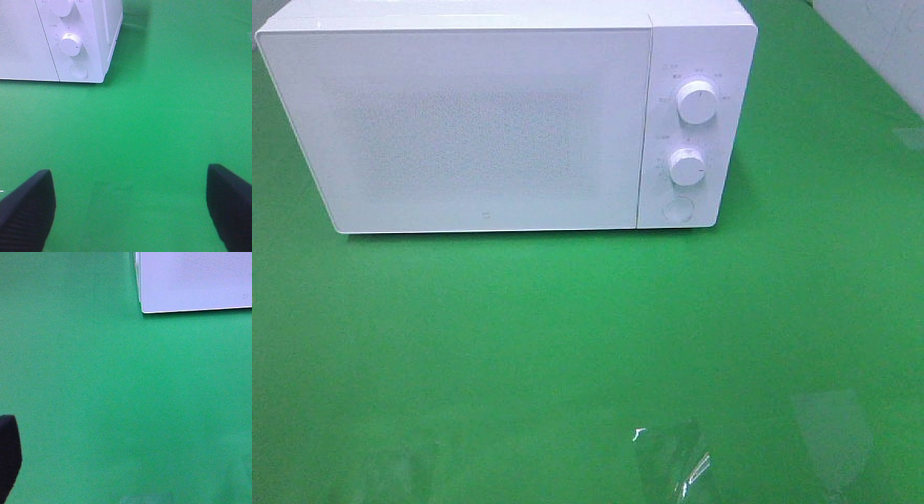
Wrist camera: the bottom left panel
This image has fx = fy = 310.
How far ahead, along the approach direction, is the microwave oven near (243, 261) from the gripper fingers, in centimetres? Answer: For the fingertips to be even with the microwave oven near (243, 261), the arm must advance 39.4 cm.
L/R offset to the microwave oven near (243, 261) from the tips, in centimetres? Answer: The lateral shift required before the jaws line up with the microwave oven near (243, 261) is 15.2 cm right.
